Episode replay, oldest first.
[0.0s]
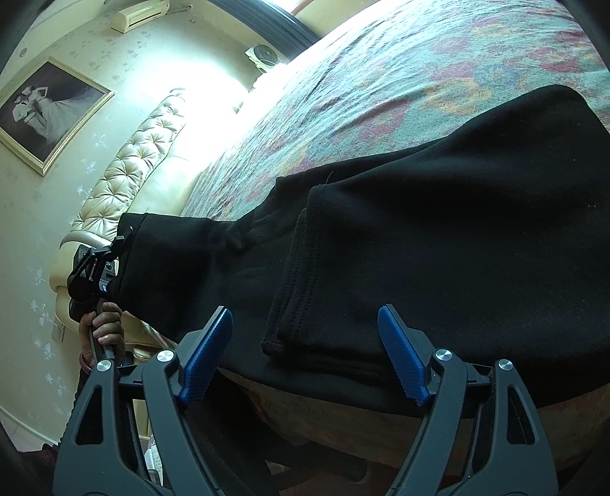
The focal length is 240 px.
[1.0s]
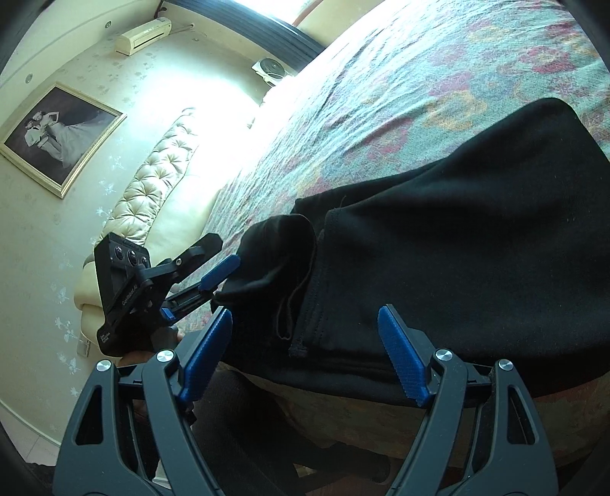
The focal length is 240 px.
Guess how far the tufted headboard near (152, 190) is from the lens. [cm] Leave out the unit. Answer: 111.5
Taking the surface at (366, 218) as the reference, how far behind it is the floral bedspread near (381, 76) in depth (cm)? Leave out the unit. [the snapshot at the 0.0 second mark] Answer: 13.0
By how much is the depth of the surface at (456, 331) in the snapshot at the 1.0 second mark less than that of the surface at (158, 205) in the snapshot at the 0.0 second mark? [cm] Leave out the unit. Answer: 91.8
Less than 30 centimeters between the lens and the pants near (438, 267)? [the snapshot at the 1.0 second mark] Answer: Yep.
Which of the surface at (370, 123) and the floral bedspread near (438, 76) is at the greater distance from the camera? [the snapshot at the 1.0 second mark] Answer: surface at (370, 123)
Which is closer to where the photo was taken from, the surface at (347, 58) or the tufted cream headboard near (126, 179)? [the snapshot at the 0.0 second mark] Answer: surface at (347, 58)
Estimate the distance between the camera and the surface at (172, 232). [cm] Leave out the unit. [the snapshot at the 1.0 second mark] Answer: 108.4
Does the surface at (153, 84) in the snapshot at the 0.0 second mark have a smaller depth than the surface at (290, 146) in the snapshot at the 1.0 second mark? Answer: Nope.
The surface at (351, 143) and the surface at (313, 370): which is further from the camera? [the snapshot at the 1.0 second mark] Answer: surface at (351, 143)
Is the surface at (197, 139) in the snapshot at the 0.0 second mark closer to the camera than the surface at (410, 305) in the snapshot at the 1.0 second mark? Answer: Nope.
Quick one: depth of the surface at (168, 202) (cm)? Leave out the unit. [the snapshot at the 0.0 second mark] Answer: 106.2
